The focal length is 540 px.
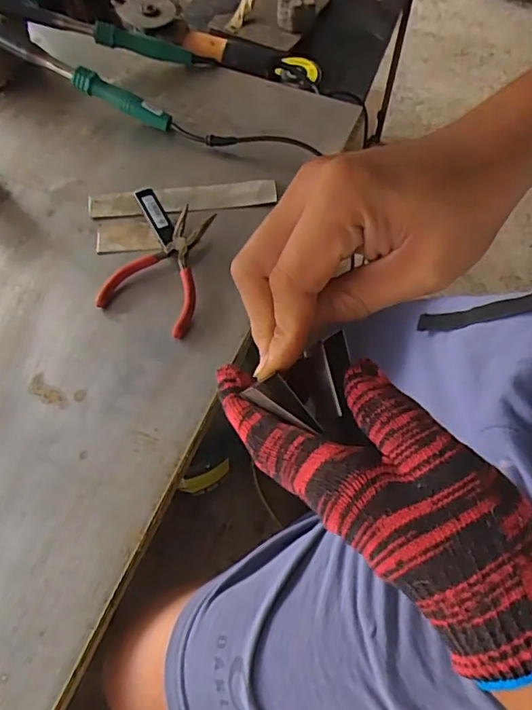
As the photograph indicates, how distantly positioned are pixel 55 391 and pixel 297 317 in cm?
36.0

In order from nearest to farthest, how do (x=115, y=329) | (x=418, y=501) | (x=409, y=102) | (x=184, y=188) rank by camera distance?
(x=418, y=501) → (x=115, y=329) → (x=184, y=188) → (x=409, y=102)

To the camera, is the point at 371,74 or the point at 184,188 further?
the point at 371,74

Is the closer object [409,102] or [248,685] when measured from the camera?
[248,685]

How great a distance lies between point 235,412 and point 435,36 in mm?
2331

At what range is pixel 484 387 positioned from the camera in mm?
479

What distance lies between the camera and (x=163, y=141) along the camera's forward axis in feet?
2.256

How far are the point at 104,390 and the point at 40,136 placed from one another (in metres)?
0.372

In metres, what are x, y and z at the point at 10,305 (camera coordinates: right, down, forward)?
(-0.266, -0.052, 0.566)

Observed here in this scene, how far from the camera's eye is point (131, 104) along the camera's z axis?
0.673 metres

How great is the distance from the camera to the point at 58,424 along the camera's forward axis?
50.5 centimetres

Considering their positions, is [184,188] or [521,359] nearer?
[521,359]

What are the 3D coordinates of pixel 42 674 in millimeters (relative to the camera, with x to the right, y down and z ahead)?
(-171, 244, 415)

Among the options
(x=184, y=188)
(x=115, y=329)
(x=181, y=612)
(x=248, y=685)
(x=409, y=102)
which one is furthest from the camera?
(x=409, y=102)

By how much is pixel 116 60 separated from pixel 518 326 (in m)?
0.621

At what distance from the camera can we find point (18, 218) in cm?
62.8

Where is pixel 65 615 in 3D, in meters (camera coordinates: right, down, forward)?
(-0.160, 0.208, 0.433)

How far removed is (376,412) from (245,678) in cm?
27.8

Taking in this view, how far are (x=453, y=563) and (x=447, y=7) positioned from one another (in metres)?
2.551

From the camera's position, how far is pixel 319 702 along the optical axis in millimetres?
387

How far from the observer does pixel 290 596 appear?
0.416 meters

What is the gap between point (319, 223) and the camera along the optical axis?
0.722ft

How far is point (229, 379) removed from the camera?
27.1 centimetres
